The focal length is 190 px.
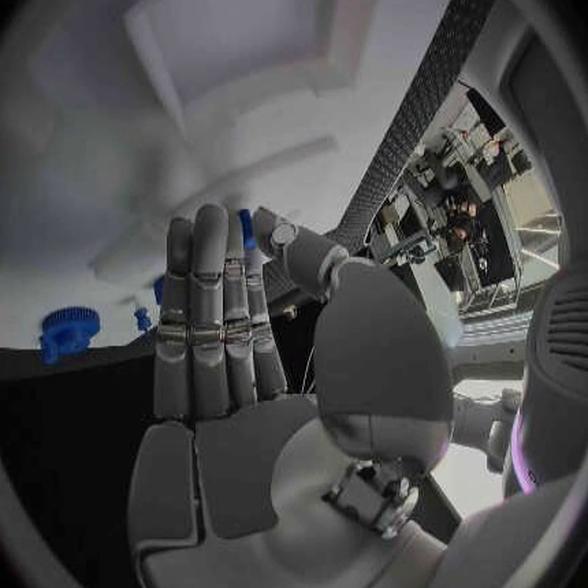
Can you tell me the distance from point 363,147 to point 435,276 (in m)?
3.818

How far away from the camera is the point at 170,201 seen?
0.272 feet

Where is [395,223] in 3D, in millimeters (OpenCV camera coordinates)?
(822, -451, 1316)

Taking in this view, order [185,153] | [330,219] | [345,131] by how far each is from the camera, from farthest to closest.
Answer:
[330,219], [345,131], [185,153]

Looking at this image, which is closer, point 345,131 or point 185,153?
point 185,153

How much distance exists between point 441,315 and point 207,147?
4130 mm

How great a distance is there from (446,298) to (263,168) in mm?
4029

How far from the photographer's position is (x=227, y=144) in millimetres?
74

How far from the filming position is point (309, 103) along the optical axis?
7.0cm

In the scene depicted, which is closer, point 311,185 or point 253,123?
point 253,123

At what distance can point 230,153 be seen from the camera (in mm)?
79

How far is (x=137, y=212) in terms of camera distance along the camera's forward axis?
0.073 meters

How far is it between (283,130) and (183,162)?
5.1 centimetres

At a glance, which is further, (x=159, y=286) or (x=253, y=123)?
(x=159, y=286)

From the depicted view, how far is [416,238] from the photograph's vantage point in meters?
1.086

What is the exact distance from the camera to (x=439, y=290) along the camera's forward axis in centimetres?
288.3

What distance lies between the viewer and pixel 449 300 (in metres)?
2.819

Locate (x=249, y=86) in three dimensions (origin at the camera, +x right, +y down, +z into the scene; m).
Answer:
(-0.015, -0.057, 0.047)

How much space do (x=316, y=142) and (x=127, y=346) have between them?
37.2cm

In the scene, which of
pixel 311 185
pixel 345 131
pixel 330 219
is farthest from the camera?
pixel 330 219

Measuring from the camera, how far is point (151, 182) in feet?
0.215

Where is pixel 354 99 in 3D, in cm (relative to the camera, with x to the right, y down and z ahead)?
(3.4, -8.5, 7.6)
